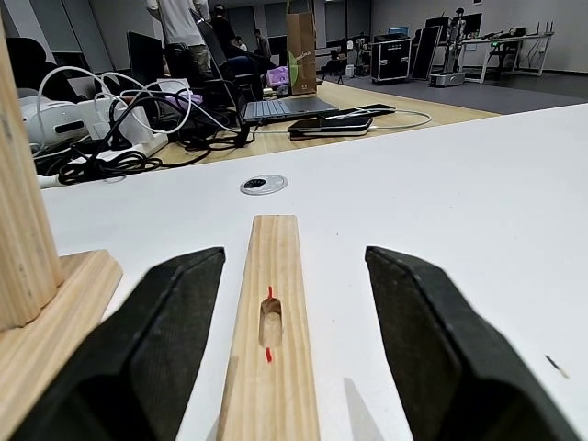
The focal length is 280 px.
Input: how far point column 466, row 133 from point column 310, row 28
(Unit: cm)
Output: roughly 92.7 cm
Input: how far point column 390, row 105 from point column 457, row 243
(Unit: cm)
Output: roughly 60.8 cm
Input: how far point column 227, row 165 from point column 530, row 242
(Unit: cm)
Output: roughly 35.7 cm
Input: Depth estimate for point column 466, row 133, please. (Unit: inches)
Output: roughly 16.4 in
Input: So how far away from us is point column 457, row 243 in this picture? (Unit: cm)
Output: roughly 20.6 cm
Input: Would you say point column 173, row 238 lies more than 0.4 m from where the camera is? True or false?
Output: false
